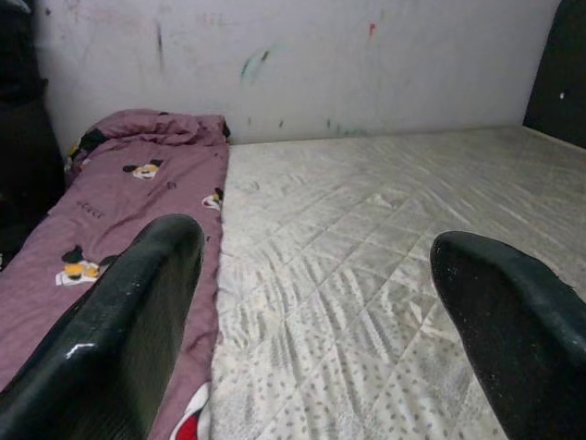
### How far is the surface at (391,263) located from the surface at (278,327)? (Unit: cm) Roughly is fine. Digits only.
28

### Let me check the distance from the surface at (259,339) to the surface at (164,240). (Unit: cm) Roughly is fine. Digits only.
55

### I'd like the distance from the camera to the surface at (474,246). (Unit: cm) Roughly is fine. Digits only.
9

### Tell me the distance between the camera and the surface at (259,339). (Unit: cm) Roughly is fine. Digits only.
60

